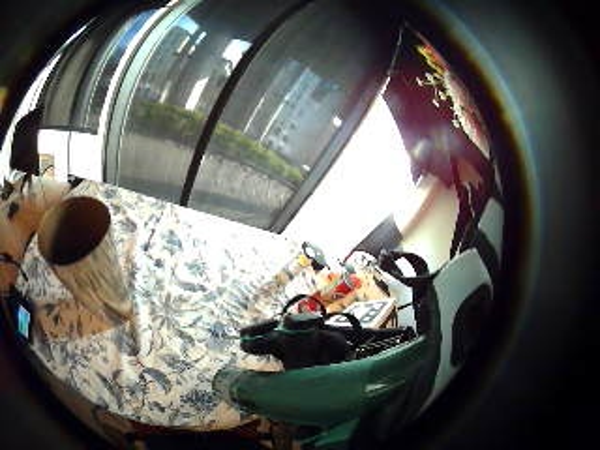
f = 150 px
From where this photo was taken, how far away is the surface at [167, 284], in mm?
about 343mm
The surface at [255, 98]: more than 340mm from the lens or not?
yes
For my depth test, please say which of the surface at [177, 149] and the surface at [218, 338] is the farther object.
the surface at [177, 149]
Give me the range from the camera to the surface at [164, 135]. (in mm)
about 584mm
How far away does the surface at [173, 154] sit from the point where this was shot, in mm?
about 673mm
Checking: how far is the surface at [192, 293] from my camera right now, in mm?
about 365mm
Estimate the distance that separates the surface at [255, 98] and the surface at [177, 149]. (in mm)
about 489mm
what's the real distance the surface at [173, 154] to the surface at [164, 135]
(in mm)
about 118mm
